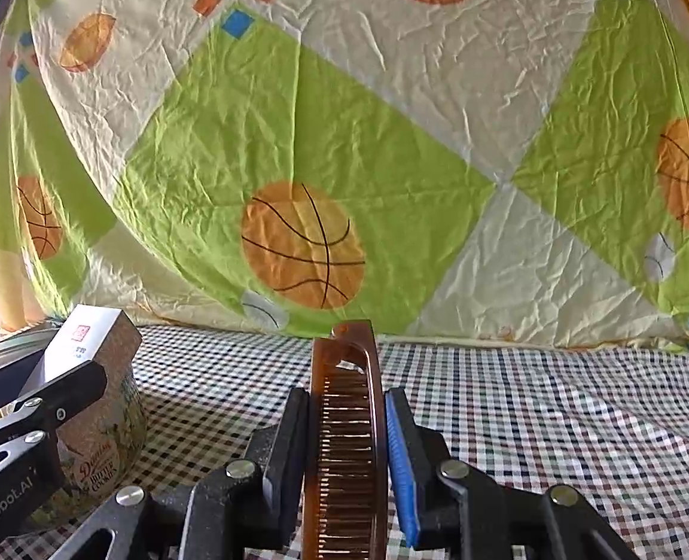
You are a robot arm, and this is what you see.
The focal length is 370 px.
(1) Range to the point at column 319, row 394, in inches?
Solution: about 4.5 inches
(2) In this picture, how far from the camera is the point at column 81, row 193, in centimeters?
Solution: about 48.4 centimeters
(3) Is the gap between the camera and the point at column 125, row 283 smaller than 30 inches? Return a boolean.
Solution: true
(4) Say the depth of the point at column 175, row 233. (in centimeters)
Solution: about 46.5 centimeters
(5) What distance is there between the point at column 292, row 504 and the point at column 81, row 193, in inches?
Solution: about 24.6 inches
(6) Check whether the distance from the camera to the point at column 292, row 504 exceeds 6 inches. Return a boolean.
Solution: false
